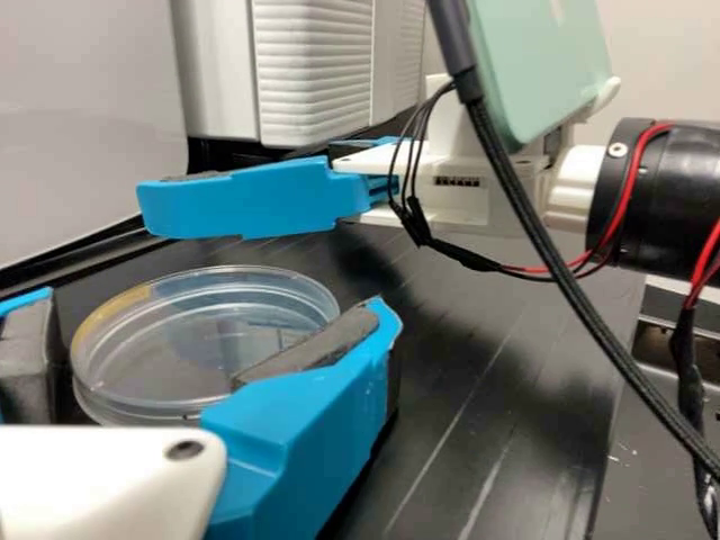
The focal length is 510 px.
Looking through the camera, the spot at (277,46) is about 47.4 cm away.
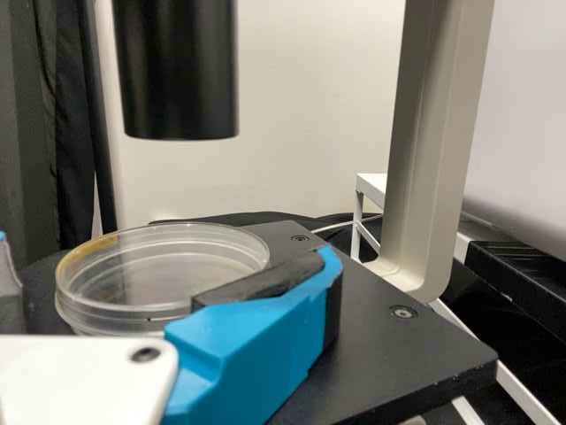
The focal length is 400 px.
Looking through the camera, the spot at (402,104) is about 24.2 cm away.
